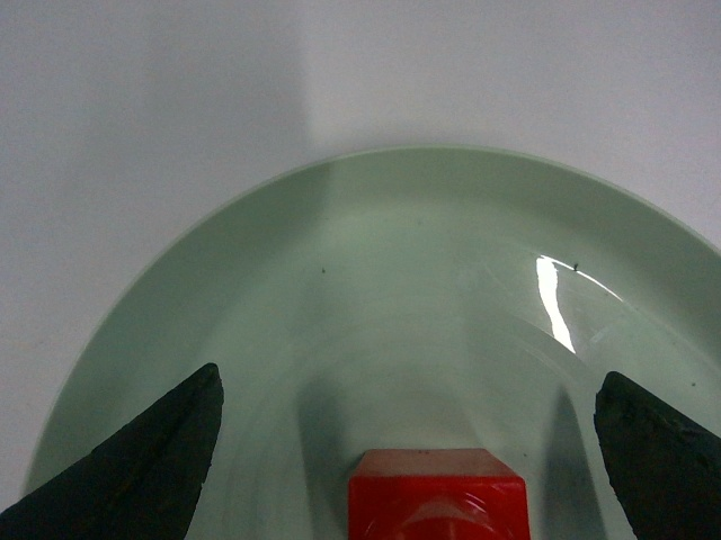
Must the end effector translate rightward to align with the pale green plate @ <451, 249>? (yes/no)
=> yes
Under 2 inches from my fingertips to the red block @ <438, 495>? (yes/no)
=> yes
